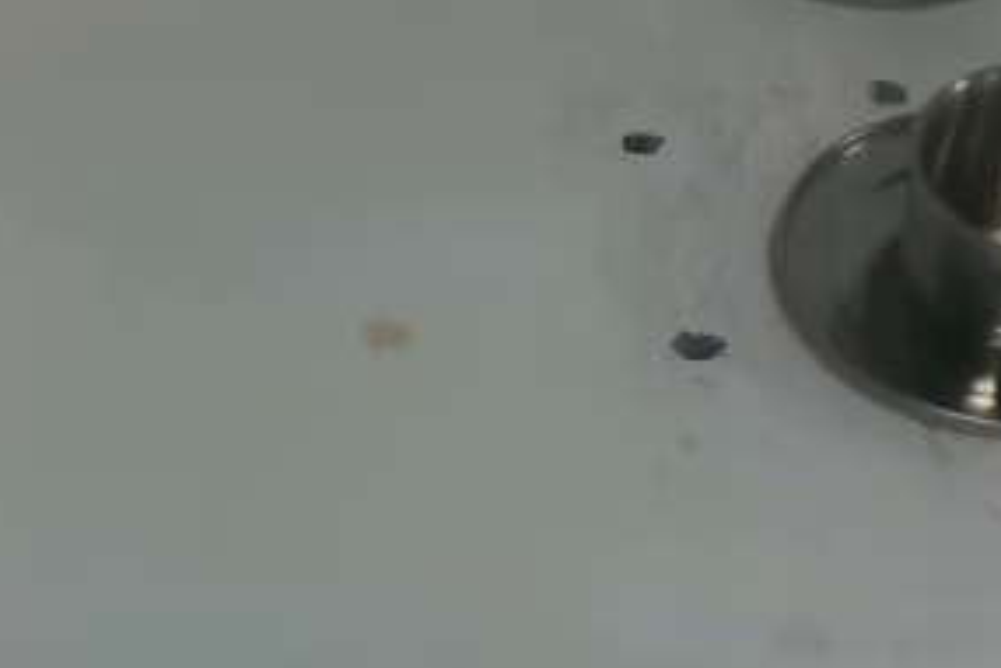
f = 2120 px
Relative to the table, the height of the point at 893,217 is 15 mm.
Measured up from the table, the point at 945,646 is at 0 mm.
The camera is 363 mm above the table.
